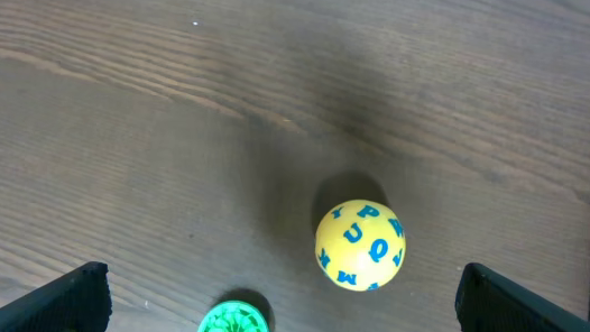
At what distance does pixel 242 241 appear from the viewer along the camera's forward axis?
30.7cm

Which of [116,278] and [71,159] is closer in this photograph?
[116,278]

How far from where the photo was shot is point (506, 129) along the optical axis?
1.146 feet

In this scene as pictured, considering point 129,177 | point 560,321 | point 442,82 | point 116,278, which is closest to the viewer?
point 560,321

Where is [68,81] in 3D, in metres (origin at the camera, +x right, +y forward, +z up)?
(-0.227, 0.351, 0.085)

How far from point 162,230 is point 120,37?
0.212m

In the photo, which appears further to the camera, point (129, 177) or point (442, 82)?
point (442, 82)

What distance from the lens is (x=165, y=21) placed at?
37.8 centimetres

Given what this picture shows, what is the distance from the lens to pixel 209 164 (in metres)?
0.328

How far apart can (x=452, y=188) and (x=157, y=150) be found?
268 millimetres

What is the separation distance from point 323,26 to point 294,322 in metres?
0.287

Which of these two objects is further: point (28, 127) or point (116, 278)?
point (28, 127)

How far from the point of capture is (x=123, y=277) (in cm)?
29.4

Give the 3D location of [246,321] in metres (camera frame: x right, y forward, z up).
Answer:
(-0.035, 0.264, -0.112)

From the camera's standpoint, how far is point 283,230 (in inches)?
12.25

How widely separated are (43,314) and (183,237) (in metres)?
0.242

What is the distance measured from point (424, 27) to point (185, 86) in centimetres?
25.6

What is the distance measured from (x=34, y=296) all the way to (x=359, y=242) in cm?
20.0

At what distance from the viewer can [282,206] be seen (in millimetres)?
318

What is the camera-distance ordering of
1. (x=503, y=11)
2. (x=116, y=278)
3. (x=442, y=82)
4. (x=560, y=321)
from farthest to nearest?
(x=503, y=11), (x=442, y=82), (x=116, y=278), (x=560, y=321)

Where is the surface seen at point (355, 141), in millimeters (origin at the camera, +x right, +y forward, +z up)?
(55, 340, 22)

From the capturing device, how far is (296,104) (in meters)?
0.350

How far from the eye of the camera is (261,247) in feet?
1.004
